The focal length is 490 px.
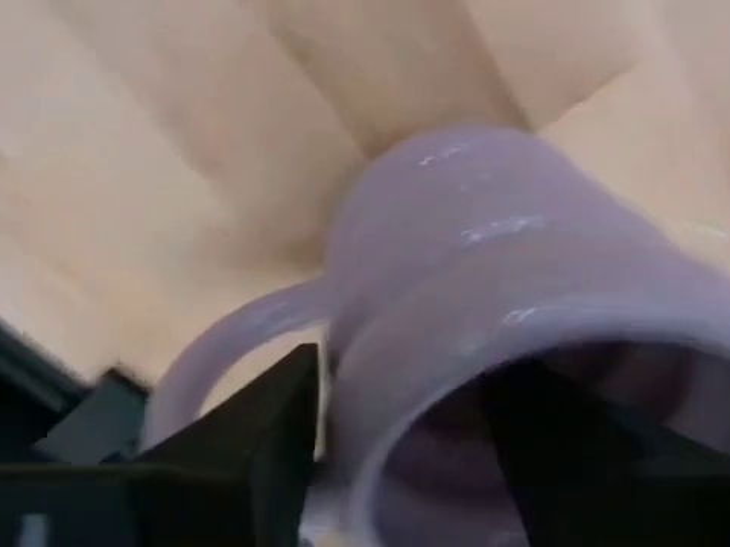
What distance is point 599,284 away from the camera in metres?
0.07

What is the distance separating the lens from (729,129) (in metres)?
0.15

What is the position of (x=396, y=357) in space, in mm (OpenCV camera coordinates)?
(5, 13, 76)

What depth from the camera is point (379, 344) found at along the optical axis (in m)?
0.08

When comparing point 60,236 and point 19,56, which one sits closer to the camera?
point 19,56

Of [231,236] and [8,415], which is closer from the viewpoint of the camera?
[231,236]

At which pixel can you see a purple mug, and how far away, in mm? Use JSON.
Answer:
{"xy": [516, 274], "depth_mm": 75}

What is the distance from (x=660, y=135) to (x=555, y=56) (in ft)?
0.14

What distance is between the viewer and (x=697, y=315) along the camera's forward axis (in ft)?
0.22

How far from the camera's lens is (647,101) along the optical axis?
0.15m

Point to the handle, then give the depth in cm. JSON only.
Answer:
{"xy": [219, 357], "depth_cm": 14.2}

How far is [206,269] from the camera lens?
0.17 metres

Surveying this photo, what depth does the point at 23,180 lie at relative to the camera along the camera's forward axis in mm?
155

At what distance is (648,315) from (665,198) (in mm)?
121

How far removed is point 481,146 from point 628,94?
0.06m

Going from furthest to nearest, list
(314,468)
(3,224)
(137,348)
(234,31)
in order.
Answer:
(137,348) > (3,224) > (234,31) > (314,468)

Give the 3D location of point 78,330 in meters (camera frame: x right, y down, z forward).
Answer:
(-0.108, 0.021, 0.183)

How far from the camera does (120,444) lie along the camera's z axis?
0.653 ft

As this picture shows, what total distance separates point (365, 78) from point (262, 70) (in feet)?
0.10
